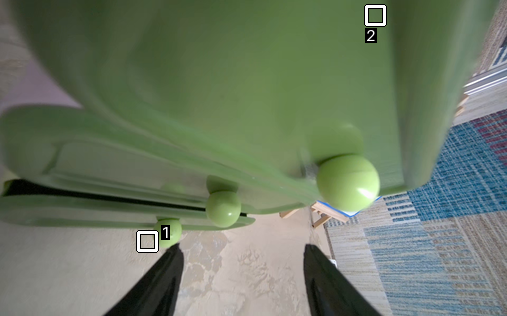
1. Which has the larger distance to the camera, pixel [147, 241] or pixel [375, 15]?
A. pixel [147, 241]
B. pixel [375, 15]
A
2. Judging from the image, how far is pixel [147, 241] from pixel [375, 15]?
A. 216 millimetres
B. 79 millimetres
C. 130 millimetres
A
